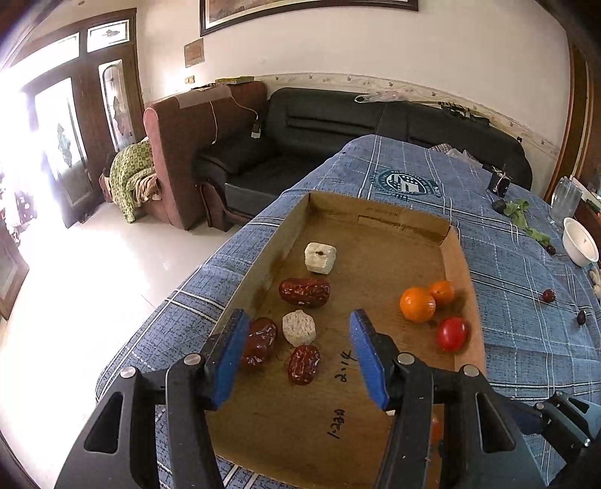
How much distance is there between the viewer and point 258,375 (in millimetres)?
155

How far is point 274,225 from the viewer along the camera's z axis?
293mm

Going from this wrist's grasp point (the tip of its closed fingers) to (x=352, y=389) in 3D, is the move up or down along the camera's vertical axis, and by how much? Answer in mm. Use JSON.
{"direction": "down", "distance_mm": 66}

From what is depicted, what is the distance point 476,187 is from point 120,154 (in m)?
2.331

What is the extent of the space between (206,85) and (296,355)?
5.310 ft

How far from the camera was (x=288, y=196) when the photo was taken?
0.354m

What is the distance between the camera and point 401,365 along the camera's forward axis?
0.229 ft

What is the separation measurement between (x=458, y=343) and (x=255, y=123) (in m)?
1.644

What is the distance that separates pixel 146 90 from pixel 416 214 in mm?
3496

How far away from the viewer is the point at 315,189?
36.2 centimetres

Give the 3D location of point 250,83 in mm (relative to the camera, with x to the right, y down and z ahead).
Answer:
(-357, -1244, 1332)

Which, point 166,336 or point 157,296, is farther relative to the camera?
point 157,296

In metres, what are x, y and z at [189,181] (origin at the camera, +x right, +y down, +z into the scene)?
(-0.693, -0.454, 1.297)

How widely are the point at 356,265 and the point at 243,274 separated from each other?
119 millimetres

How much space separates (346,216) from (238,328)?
0.234m

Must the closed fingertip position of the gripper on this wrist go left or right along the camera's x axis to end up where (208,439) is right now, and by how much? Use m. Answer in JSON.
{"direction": "left", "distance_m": 0.024}

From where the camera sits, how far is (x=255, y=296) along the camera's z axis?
0.199m

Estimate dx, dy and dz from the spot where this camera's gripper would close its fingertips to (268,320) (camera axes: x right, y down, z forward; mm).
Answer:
(-24, 18, 44)

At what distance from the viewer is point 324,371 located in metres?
0.159

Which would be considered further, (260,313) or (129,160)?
(129,160)

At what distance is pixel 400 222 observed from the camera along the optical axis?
0.917ft

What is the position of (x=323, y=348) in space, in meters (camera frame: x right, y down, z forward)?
(0.019, 0.076, 0.174)

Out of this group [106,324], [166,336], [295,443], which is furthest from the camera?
[106,324]

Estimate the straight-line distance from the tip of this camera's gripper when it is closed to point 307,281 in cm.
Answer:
7.0

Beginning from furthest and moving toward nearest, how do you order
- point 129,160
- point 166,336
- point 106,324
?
point 129,160 > point 106,324 > point 166,336

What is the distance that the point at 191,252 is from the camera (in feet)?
4.392

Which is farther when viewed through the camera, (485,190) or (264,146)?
(264,146)
